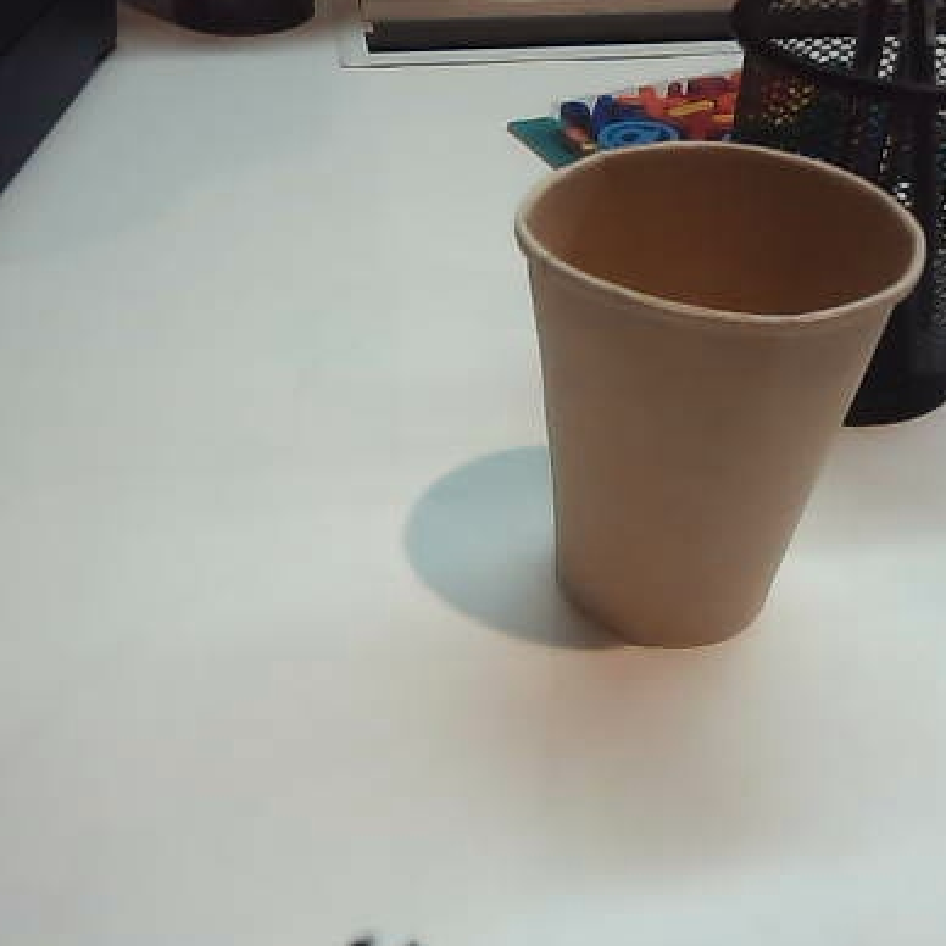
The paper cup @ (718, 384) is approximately 6.4 cm in width.
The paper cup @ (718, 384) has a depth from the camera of 19.7 cm.
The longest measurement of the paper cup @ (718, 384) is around 10.6 cm.
